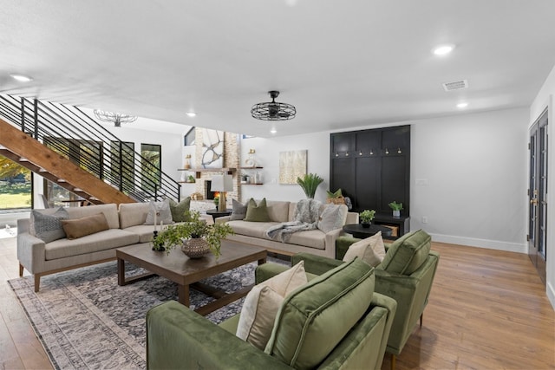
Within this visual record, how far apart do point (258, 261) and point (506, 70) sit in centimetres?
343

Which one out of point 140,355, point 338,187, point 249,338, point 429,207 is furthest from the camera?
point 338,187

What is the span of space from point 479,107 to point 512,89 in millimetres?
969

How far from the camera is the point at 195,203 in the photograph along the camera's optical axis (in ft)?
32.0

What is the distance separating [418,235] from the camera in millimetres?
1995

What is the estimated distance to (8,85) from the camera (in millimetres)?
3637

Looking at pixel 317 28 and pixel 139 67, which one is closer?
pixel 317 28

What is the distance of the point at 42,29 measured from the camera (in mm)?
2221

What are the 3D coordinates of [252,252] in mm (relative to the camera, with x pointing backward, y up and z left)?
(-3105, -739, 270)

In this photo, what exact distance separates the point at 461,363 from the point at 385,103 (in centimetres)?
353

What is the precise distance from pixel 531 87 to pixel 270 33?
3.50 m

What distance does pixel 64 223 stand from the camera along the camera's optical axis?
11.6 ft

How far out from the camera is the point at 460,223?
17.0 ft

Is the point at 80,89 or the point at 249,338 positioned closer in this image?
the point at 249,338

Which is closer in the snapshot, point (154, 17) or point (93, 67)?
point (154, 17)

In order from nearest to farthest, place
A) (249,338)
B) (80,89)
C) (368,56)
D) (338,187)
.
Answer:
(249,338) → (368,56) → (80,89) → (338,187)

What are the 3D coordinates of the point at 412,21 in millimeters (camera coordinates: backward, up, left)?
(-2094, 1208, -994)

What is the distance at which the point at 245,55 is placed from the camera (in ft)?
8.87

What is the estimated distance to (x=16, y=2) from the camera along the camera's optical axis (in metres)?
1.88

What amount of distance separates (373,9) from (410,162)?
4.32 meters

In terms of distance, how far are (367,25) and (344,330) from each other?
211 centimetres

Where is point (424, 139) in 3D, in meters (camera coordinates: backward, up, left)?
(-5.55, 0.88, -2.87)

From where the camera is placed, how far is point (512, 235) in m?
4.75
